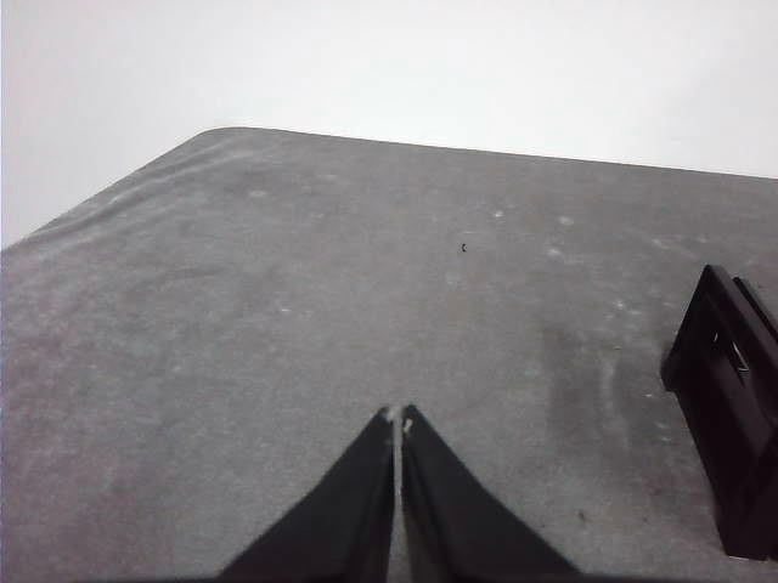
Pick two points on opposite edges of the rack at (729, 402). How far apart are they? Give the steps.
Real size ≈ 13.2 cm
Edge pixels: (719, 267), (719, 538)
Apparent size = 538 − 267 = 271 px
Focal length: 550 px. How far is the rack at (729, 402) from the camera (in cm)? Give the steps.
Depth = focal length × real size / apparent size = 550 × 13.2 / 271 = 26.8 cm
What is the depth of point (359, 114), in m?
0.703
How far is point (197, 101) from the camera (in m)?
0.718
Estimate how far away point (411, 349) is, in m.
0.350
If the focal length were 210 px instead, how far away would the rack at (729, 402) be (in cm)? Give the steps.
Depth = focal length × real size / apparent size = 210 × 13.2 / 271 = 10.2 cm
